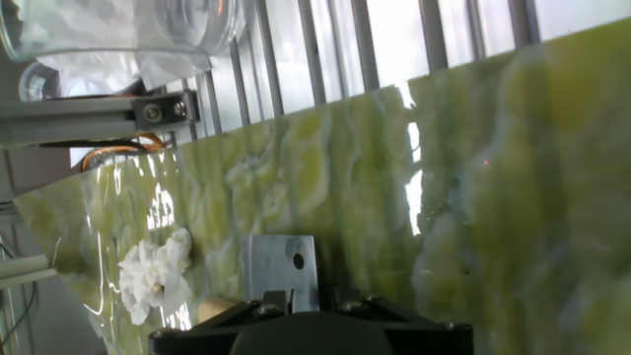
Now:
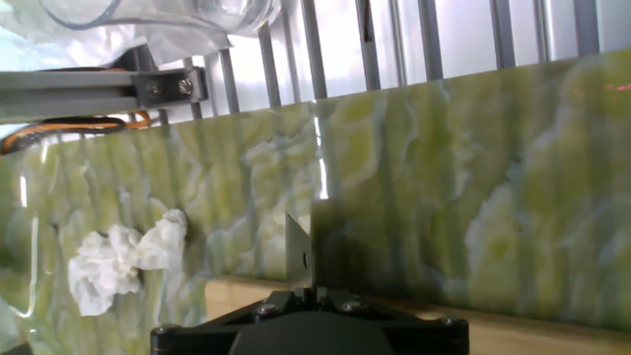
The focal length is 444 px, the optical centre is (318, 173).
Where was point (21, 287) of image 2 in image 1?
[93, 291]
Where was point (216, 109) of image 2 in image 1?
[206, 130]
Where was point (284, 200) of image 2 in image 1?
[257, 224]
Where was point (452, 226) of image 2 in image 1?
[398, 261]
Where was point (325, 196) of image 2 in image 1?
[288, 221]
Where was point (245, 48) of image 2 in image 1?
[224, 69]
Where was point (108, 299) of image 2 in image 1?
[144, 310]
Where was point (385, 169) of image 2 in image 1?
[335, 192]
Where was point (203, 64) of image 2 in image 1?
[195, 86]
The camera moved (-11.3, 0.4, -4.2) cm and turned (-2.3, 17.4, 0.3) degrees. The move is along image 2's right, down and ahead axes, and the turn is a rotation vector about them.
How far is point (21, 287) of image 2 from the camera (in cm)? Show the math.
Match in image 1: (93, 291)
Lens distortion: small
Corrected for the turn = (93, 291) rotated by (2.3, -17.4, -0.3) degrees = (-110, 300)
Parallax in x = -110 − 21 = -131 px
Pixels from centre = -110 − 318 = -428 px
Depth = (focal length × move right − pixels from centre × move ahead) / parallax = (444 × (-11.3) − (-428) × (-4.2)) / (-131) = (-5017.2 − 1797.6) / (-131) = -6814.8 / (-131) = 52.0 cm
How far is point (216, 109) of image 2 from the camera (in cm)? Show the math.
Match in image 1: (206, 130)
Lens distortion: small
Corrected for the turn = (206, 130) rotated by (2.3, -17.4, -0.3) degrees = (44, 106)
Parallax in x = 44 − 216 = -172 px
Pixels from centre = 44 − 318 = -274 px
Depth = (focal length × move right − pixels from centre × move ahead) / parallax = (444 × (-11.3) − (-274) × (-4.2)) / (-172) = (-5017.2 − 1150.8) / (-172) = -6168 / (-172) = 35.9 cm
